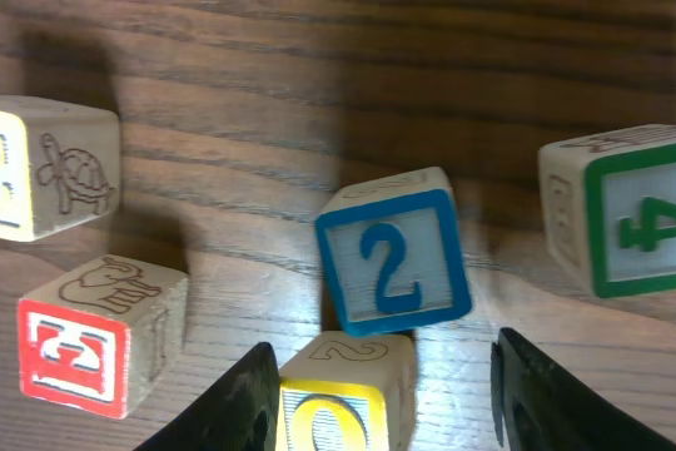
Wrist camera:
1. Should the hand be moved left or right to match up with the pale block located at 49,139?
left
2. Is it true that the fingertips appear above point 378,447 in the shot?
yes
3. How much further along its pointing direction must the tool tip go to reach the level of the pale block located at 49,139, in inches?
0.8in
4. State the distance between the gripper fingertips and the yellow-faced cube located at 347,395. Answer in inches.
0.3in
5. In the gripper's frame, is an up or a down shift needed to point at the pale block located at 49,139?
up
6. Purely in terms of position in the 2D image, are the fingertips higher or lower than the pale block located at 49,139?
lower
